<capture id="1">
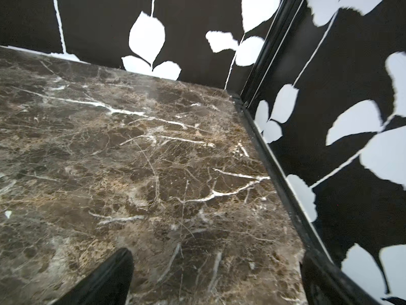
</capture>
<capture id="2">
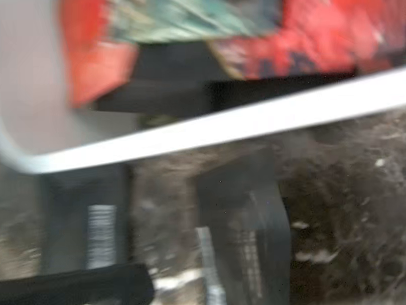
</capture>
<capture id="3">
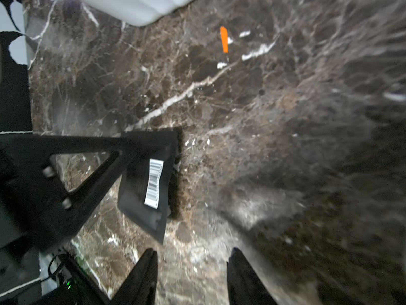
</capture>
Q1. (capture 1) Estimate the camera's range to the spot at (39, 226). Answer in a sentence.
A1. The distance from the camera to the spot at (39, 226) comes out to 18.7 centimetres.

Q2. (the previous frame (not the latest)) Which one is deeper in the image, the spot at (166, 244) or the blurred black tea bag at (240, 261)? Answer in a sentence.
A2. Of the blurred black tea bag at (240, 261) and the spot at (166, 244), the one with the larger depth is the spot at (166, 244).

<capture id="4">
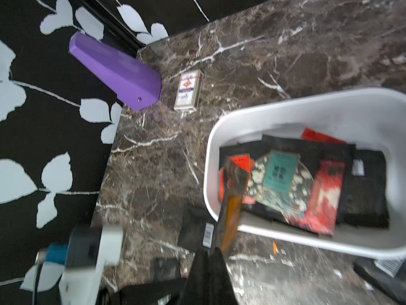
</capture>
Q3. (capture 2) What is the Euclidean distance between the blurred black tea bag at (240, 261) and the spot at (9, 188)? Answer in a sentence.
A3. The Euclidean distance from the blurred black tea bag at (240, 261) to the spot at (9, 188) measures 21.7 centimetres.

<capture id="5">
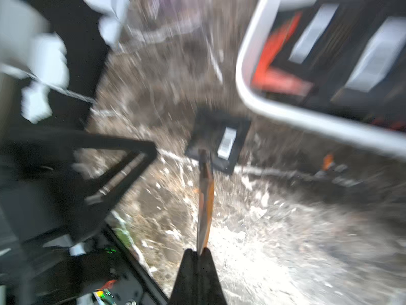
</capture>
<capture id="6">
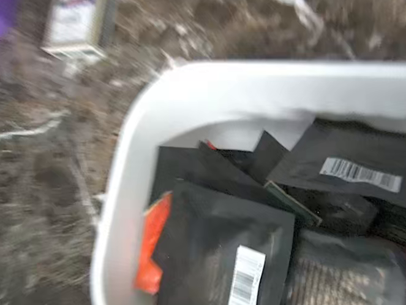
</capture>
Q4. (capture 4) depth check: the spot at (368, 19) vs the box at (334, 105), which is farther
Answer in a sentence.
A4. Measured from the camera, the farther of the spot at (368, 19) and the box at (334, 105) is the spot at (368, 19).

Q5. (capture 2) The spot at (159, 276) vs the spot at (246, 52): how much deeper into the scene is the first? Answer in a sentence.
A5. The depth gap between the spot at (246, 52) and the farther spot at (159, 276) is 10.0 centimetres.

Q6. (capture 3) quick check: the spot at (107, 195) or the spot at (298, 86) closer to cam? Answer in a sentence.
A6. Of the spot at (107, 195) and the spot at (298, 86), the shallower in depth is the spot at (298, 86).

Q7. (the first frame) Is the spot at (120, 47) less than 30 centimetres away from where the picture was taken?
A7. no

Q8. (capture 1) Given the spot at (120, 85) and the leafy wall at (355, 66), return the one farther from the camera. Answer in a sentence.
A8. Of the spot at (120, 85) and the leafy wall at (355, 66), the more distant from the viewpoint is the spot at (120, 85).

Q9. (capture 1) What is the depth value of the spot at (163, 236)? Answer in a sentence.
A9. The spot at (163, 236) lies at roughly 21.0 centimetres from the camera.

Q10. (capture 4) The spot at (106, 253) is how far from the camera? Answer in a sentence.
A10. The distance between the lens and the spot at (106, 253) is 15.9 centimetres.

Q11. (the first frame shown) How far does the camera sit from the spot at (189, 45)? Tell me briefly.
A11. The spot at (189, 45) is at a depth of 40.7 centimetres.

